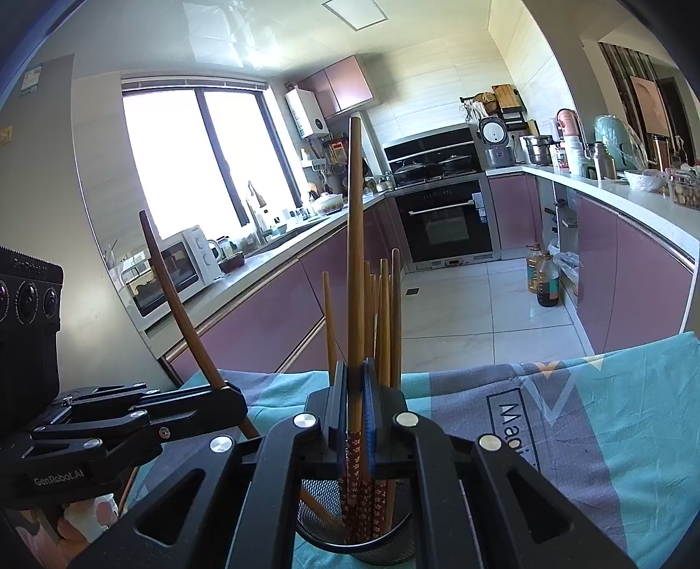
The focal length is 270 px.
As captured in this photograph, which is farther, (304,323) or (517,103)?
(517,103)

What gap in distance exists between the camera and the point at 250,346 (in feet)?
2.908

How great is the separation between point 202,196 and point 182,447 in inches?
62.91

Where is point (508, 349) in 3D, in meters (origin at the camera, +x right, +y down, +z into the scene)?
(0.827, 0.239, 1.239)

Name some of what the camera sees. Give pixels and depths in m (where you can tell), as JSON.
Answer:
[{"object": "lighter wooden chopstick", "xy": [355, 245], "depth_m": 0.138}, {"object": "black mesh utensil cup", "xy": [376, 543]}]

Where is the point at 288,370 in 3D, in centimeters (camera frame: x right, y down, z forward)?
(-25.1, 26.3, 102.5)

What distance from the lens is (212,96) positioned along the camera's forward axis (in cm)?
140.9

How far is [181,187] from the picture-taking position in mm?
1284

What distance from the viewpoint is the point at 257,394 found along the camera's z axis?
393mm

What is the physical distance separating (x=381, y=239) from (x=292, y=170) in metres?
1.053

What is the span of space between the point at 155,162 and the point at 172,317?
1092 millimetres

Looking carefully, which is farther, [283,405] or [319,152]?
[319,152]

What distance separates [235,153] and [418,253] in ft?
5.916

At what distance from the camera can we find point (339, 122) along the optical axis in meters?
2.413

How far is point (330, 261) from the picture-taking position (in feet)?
4.595

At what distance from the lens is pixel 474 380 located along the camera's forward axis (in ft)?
0.913

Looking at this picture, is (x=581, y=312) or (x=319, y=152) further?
(x=319, y=152)

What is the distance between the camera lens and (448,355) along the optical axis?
1385mm
